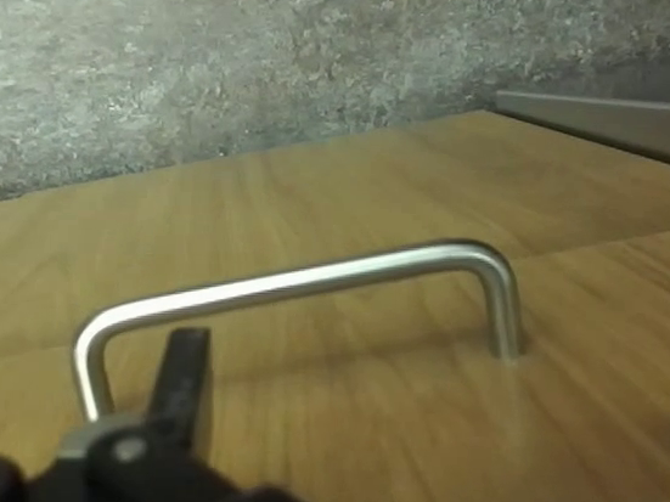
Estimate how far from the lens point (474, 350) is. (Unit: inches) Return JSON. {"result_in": 9.0}
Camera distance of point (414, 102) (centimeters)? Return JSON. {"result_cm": 95.7}
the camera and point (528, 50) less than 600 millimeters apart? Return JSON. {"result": false}
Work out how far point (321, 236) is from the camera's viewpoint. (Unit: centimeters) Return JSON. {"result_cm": 48.5}
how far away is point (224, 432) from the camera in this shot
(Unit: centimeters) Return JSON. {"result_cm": 20.4}
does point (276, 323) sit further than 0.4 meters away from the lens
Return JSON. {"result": false}
